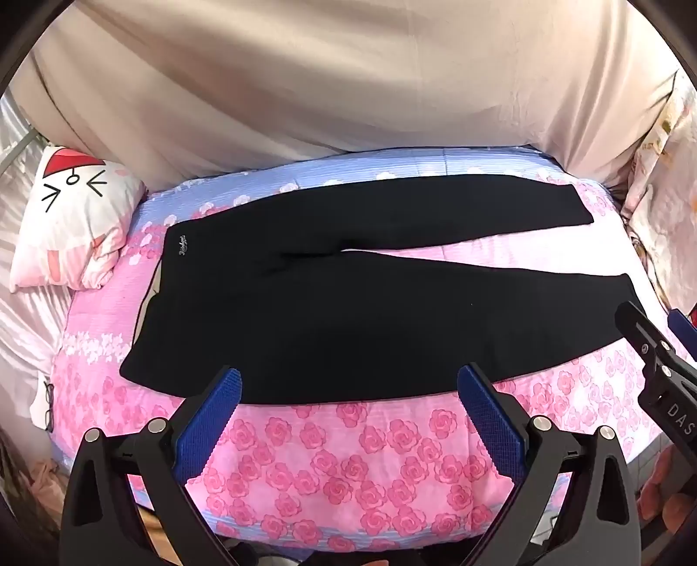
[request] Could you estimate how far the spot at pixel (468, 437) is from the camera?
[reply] 9.9 inches
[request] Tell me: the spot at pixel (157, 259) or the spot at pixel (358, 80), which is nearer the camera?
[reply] the spot at pixel (358, 80)
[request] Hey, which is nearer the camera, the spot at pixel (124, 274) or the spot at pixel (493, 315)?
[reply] the spot at pixel (493, 315)
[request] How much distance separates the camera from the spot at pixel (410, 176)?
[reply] 18.5 inches
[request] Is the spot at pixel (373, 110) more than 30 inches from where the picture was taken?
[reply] no
